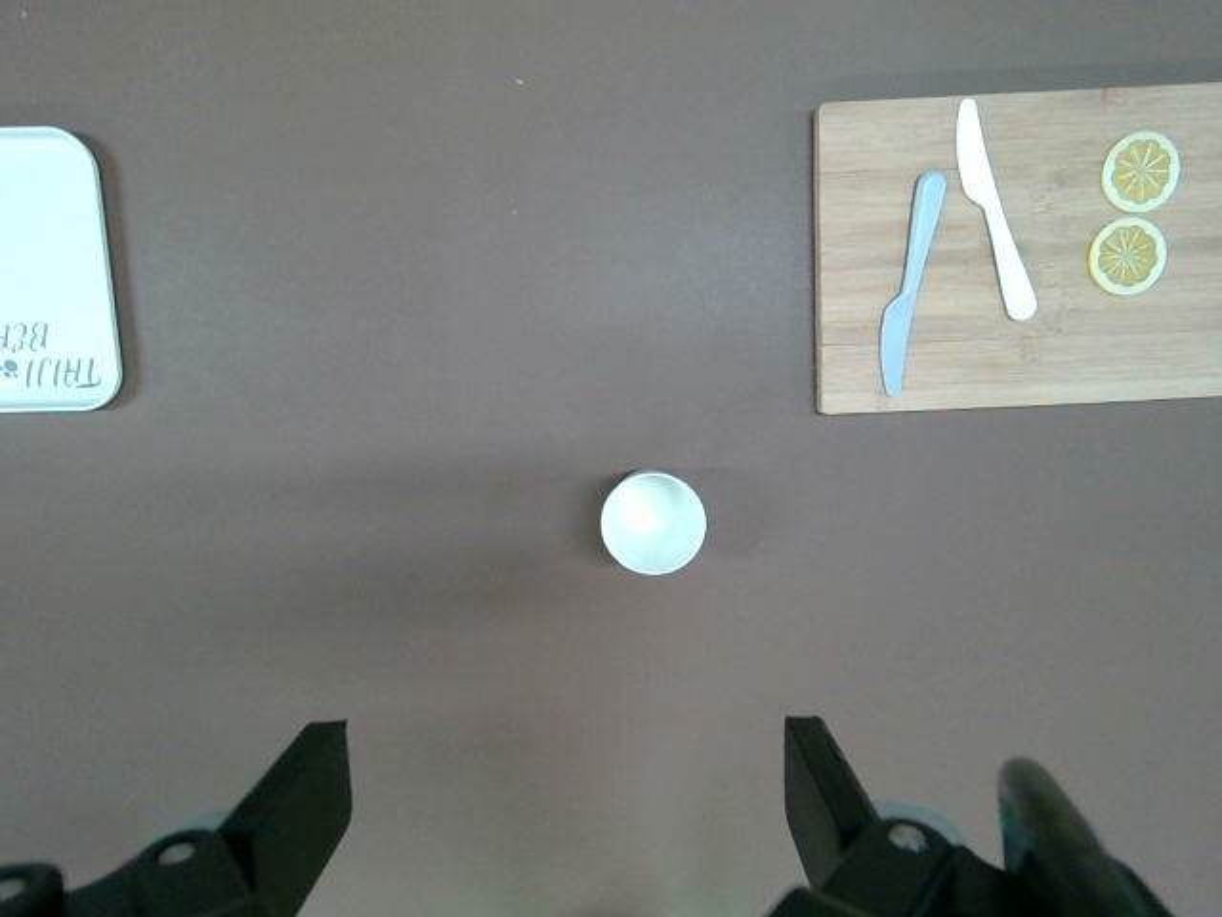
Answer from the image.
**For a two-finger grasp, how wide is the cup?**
Something like 0.082m.

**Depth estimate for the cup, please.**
It's about 0.608m away.

